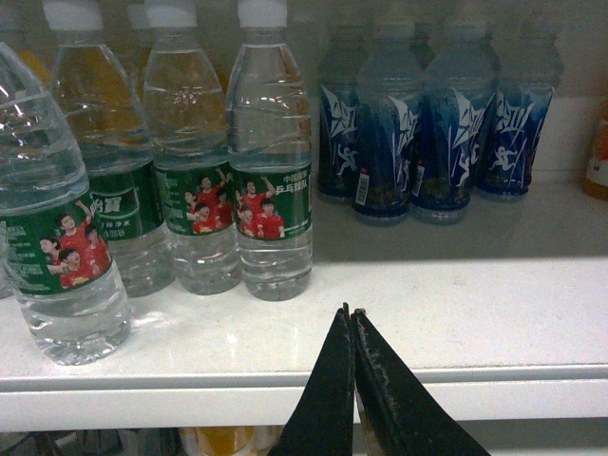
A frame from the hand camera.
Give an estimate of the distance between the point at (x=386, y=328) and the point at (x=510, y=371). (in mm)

approx. 89 mm

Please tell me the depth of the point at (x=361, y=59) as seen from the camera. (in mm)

approx. 413 mm

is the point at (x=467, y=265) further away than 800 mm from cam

no

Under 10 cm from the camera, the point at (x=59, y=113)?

no

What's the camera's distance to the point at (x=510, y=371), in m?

approx. 0.260 m

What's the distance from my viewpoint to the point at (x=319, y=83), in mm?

approx. 436 mm

